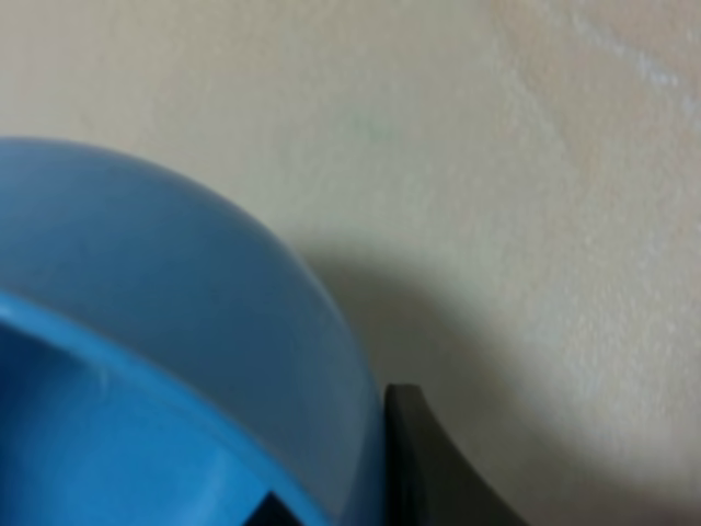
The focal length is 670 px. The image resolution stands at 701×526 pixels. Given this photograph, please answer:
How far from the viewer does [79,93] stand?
0.17 m

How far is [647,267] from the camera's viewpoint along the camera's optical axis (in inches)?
6.17

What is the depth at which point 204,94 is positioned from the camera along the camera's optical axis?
16.9cm

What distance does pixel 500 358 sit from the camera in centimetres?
16.0

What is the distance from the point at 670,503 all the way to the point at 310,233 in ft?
0.35

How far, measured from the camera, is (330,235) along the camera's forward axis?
0.543 ft

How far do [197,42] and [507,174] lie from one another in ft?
0.28

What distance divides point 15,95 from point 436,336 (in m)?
0.12

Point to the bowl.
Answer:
[164, 329]

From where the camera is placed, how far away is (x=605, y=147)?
157mm

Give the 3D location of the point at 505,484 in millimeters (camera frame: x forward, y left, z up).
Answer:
(162, -37, -53)

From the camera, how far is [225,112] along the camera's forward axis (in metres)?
0.17

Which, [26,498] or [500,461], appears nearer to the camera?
[26,498]

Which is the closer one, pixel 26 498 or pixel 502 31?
pixel 26 498

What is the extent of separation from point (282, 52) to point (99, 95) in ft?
0.16

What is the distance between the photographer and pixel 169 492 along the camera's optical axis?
13.8 centimetres

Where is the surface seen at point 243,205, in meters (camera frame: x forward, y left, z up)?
(0.168, 0.028, 0.015)
